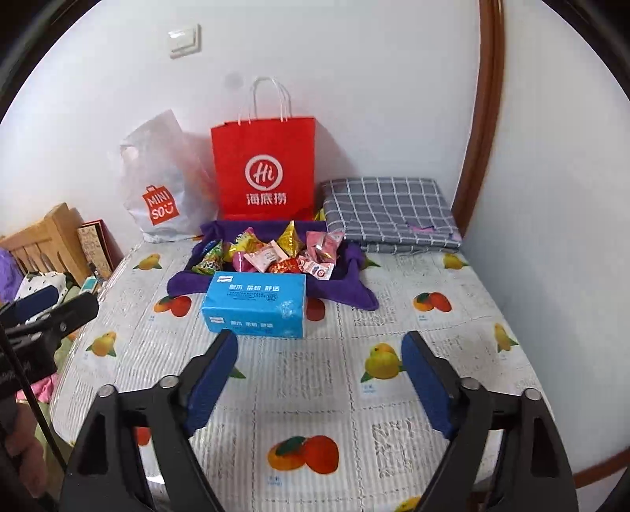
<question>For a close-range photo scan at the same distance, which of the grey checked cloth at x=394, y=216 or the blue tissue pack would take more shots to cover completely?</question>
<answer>the grey checked cloth</answer>
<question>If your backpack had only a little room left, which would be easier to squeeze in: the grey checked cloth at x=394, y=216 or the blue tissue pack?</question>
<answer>the blue tissue pack</answer>
